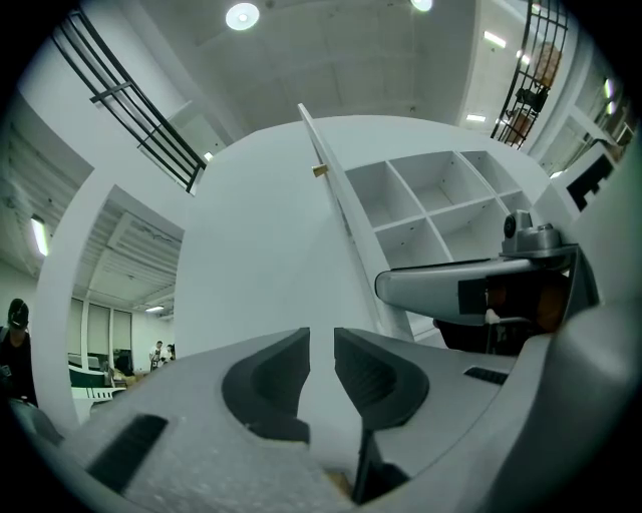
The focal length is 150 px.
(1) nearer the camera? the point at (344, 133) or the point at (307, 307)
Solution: Looks like the point at (307, 307).
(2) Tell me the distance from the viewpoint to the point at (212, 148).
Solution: It's 264.5 cm away.
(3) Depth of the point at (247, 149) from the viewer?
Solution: It's roughly 143.4 cm from the lens.
